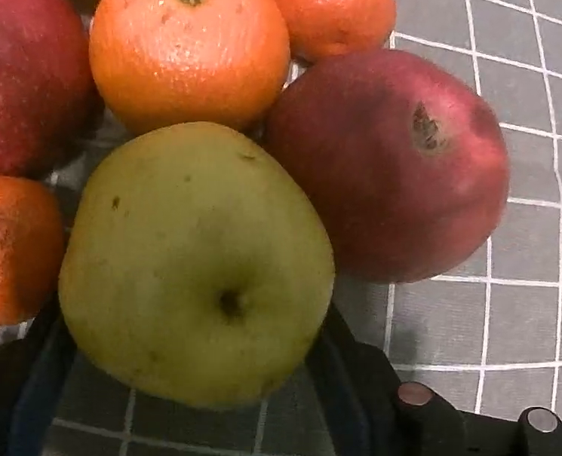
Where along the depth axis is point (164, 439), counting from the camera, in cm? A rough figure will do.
13 centimetres

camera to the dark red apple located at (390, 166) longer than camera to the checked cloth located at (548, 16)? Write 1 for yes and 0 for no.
0

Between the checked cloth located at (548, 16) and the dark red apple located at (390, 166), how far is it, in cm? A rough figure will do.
17 centimetres

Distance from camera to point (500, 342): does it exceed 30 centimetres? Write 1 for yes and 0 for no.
0

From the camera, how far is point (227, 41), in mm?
114 millimetres

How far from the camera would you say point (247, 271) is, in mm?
81 millimetres

